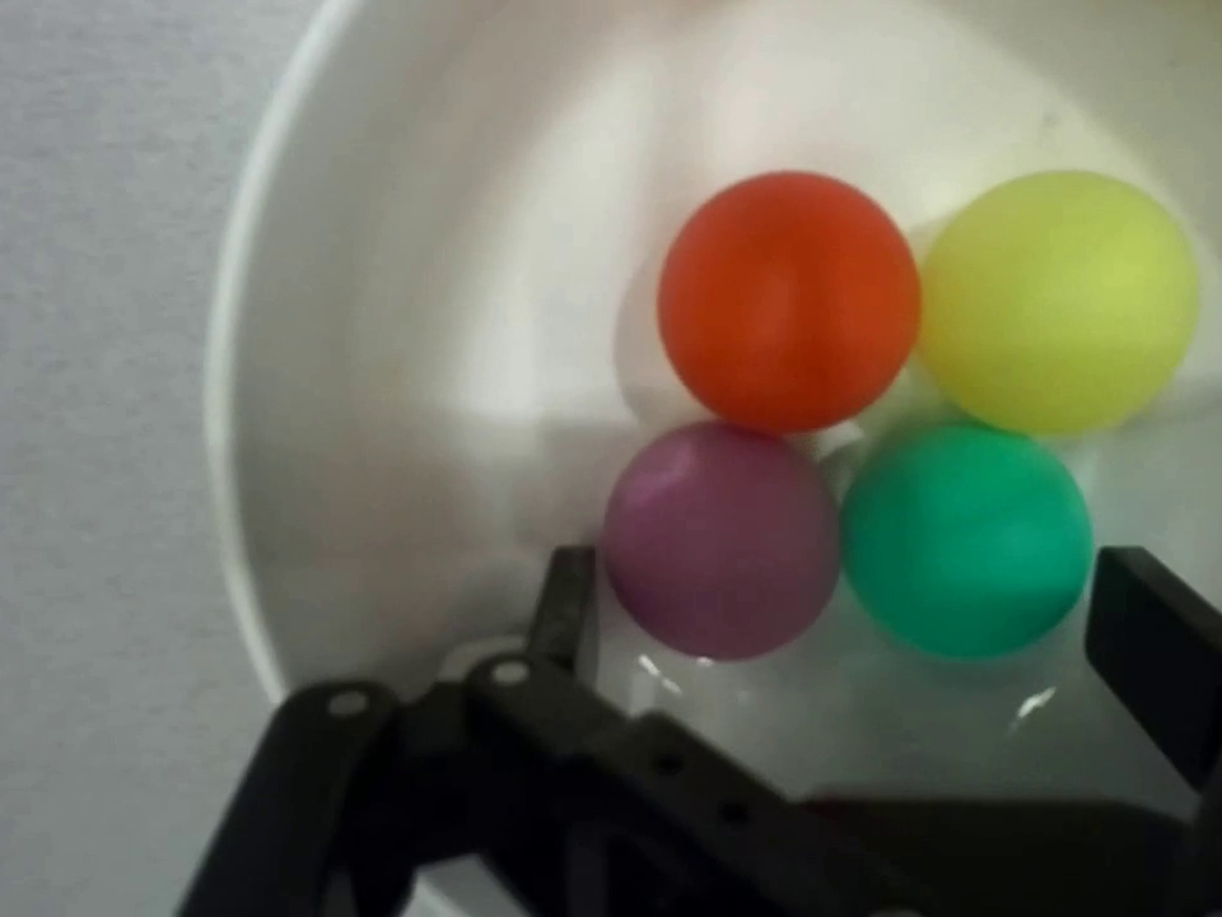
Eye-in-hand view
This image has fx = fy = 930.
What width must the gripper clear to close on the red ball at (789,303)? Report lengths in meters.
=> 0.039 m
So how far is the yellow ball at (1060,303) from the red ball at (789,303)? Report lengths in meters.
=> 0.040 m
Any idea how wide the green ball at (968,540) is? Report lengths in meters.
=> 0.040 m
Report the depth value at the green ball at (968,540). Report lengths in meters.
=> 0.149 m
